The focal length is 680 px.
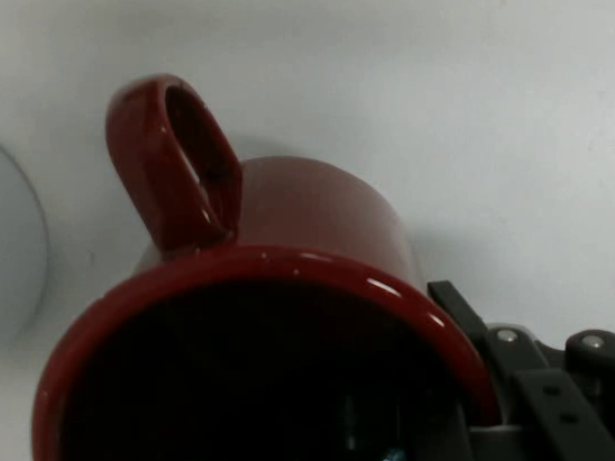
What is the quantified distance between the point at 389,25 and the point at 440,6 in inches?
0.69

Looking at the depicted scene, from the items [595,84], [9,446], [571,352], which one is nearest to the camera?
[571,352]

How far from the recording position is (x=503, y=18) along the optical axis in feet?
0.738

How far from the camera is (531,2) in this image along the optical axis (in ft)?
0.732

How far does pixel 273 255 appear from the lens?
12.3 cm

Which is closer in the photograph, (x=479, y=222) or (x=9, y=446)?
(x=479, y=222)

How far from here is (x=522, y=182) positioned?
235 mm

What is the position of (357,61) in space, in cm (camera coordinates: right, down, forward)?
(1.7, -5.8, 23.2)

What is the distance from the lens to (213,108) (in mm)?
240

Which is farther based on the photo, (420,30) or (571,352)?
(420,30)

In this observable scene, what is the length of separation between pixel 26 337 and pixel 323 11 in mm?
164

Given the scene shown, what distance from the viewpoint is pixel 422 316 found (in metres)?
0.126

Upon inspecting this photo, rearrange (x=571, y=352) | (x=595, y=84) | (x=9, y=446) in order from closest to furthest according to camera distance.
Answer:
(x=571, y=352)
(x=595, y=84)
(x=9, y=446)

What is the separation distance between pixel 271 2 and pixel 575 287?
14.5cm

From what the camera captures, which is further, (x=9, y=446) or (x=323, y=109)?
(x=9, y=446)

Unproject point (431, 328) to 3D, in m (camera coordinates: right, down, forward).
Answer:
(0.023, 0.018, 0.127)

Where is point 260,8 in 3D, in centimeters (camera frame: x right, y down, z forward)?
(-1.6, -7.6, 23.3)

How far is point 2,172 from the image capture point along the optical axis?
249 millimetres

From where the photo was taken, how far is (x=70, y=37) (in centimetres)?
24.1

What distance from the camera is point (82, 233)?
25.4 cm

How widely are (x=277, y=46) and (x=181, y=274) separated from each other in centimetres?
13.3

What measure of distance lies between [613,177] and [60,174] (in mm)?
195

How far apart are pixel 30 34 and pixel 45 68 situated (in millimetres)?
13
